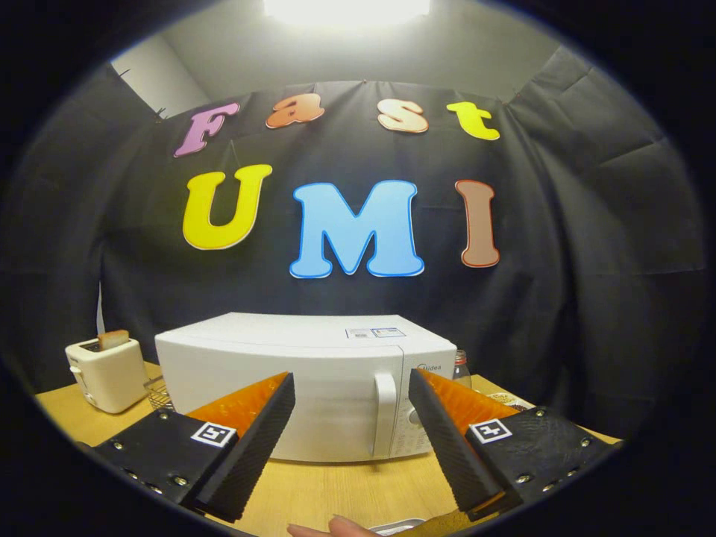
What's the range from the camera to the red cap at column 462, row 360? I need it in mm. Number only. 302
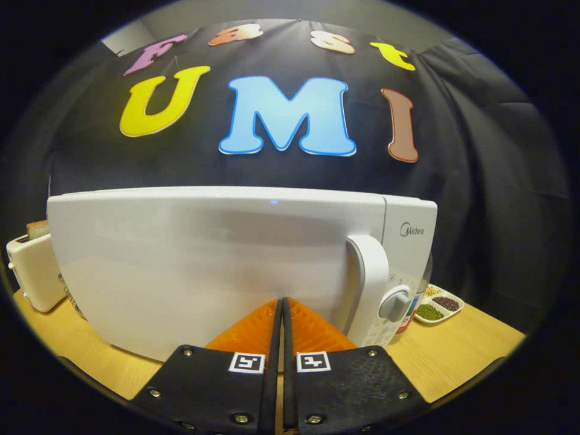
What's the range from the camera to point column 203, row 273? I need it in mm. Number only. 122
